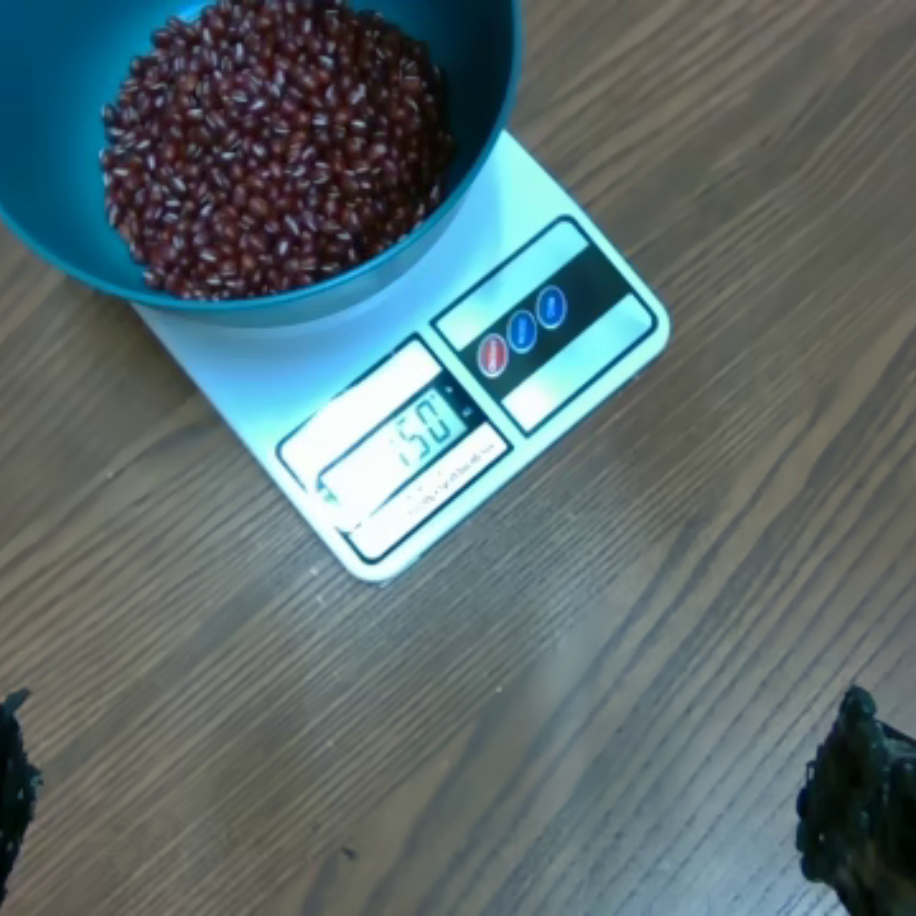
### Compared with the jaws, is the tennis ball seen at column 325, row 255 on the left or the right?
This photo doesn't show any tennis ball.

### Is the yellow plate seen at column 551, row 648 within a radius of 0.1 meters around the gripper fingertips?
I can't tell, because I don't see any yellow plate.

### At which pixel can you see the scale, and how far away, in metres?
column 482, row 382, 0.30 meters

